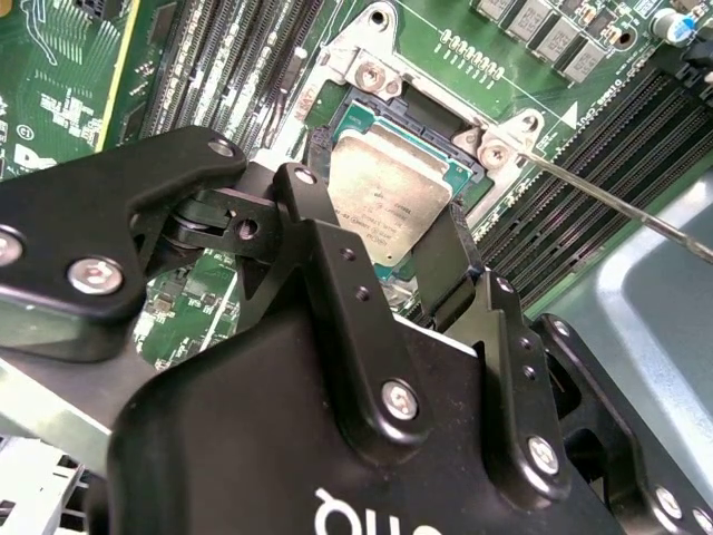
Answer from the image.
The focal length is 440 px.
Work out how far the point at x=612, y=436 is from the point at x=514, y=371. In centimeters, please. Approximately 3.3 cm
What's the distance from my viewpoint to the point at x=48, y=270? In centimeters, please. Approximately 6.0 cm
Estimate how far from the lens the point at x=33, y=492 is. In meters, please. Approximately 0.213 m
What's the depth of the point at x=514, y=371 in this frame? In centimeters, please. Approximately 9.0 cm
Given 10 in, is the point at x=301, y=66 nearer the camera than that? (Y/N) Y
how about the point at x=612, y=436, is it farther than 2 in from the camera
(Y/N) Y
